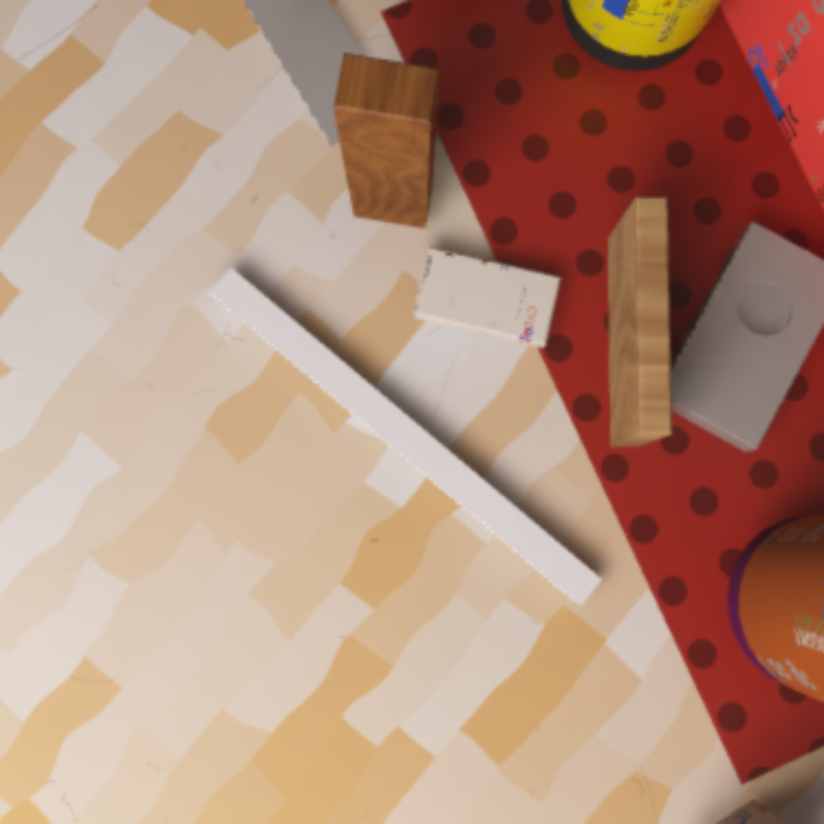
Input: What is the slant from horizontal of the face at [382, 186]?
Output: 90°
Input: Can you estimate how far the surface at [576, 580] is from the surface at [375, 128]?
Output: 18.3 centimetres
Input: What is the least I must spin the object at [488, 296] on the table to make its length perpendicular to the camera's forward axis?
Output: 13°
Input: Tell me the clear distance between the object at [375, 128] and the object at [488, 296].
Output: 0.9 centimetres
